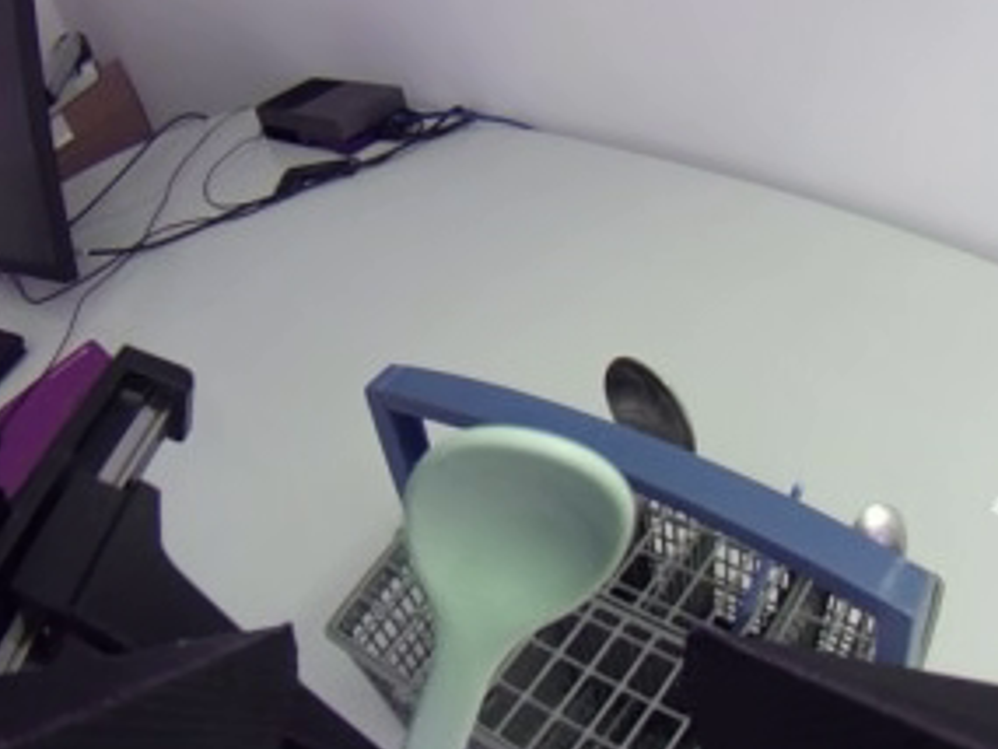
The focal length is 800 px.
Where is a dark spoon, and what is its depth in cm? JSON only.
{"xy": [646, 393], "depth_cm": 26.4}
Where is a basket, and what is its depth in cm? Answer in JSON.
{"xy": [635, 673], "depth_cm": 28.7}
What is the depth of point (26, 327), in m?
0.89
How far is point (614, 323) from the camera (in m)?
0.63
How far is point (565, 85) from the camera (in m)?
0.87
